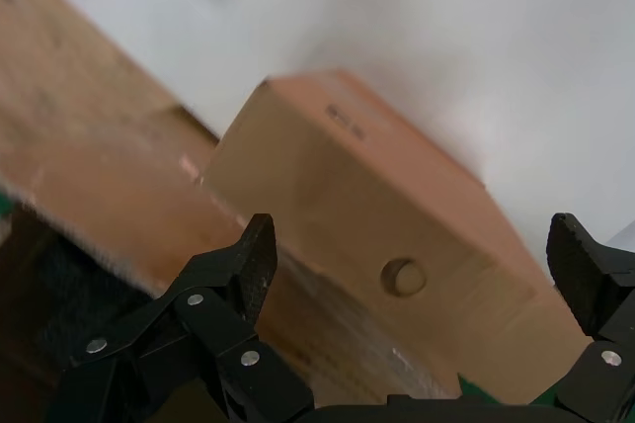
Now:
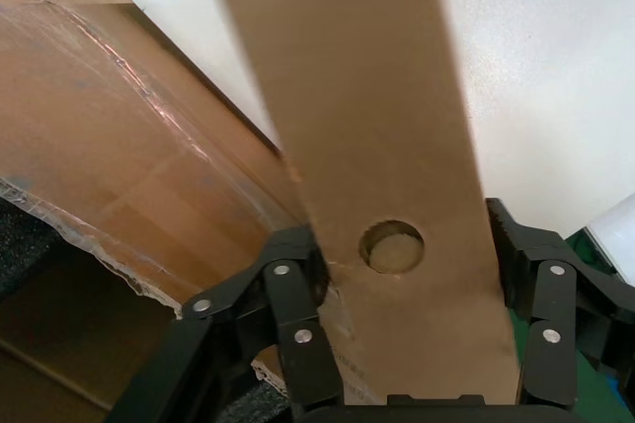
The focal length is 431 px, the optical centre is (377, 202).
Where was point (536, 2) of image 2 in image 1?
[512, 78]
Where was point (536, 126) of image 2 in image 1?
[525, 178]
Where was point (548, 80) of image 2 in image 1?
[530, 139]
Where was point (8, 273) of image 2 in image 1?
[83, 333]
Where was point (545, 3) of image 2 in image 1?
[519, 78]
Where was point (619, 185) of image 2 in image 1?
[607, 223]
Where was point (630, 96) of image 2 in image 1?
[604, 146]
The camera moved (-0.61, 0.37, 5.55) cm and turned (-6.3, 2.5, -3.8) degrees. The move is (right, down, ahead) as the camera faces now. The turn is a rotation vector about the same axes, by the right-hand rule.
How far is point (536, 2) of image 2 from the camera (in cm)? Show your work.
In image 1: (512, 78)
Lens distortion: small
Corrected for the turn = (512, 78) rotated by (6.3, -2.5, 3.8) degrees = (506, 36)
Disparity in y = 36 - 2 = 34 px
Pixels from centre = 36 - 202 = -166 px
Depth = (focal length * move down - pixels from centre * move ahead) / disparity = (431 * 0.37 - (-166) * 5.55) / 34 = (159.47 - (-921.3)) / 34 = 1080.77 / 34 = 31.8 cm
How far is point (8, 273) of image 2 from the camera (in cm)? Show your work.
In image 1: (83, 333)
Lens distortion: small
Corrected for the turn = (83, 333) rotated by (6.3, -2.5, 3.8) degrees = (56, 266)
Disparity in x = 56 - 8 = 48 px
Pixels from centre = 56 - 377 = -321 px
Depth = (focal length * move right - pixels from centre * move ahead) / disparity = (431 * (-0.61) - (-321) * 5.55) / 48 = (-262.91 - (-1781.55)) / 48 = 1518.64 / 48 = 31.6 cm
